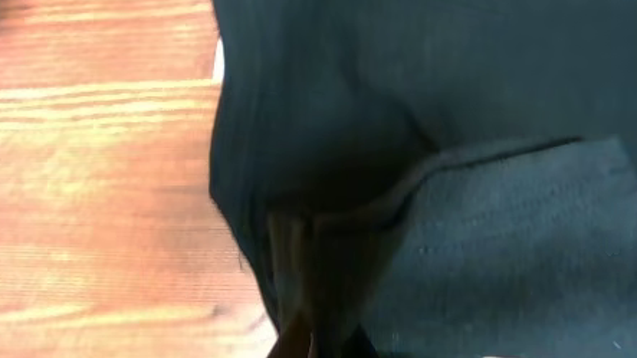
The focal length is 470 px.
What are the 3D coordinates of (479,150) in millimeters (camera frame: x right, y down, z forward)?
(96, -17, 277)

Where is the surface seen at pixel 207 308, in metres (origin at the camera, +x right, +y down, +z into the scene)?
(-0.080, 0.094, 0.345)

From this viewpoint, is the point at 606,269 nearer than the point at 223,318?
Yes

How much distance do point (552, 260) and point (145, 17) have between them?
28.9cm

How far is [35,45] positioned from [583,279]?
37.2 cm

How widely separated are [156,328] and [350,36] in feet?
0.83

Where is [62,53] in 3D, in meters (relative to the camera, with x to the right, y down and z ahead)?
(-0.167, -0.082, 0.303)

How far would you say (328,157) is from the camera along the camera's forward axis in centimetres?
29.8

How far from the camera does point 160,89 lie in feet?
1.00

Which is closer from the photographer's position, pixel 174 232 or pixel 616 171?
pixel 616 171

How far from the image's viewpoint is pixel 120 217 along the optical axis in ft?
1.09

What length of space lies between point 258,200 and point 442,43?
15.1 centimetres

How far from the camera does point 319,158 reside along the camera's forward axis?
0.30m

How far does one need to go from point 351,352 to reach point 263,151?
0.24 meters

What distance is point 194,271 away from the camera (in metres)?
0.34

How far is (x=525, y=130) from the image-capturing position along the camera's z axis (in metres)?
0.28

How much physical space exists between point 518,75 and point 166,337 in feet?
1.00

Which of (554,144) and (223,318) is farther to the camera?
(223,318)

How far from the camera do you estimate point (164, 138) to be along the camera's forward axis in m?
0.31

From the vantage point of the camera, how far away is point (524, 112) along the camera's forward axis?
0.27 metres

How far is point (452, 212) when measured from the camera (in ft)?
0.90
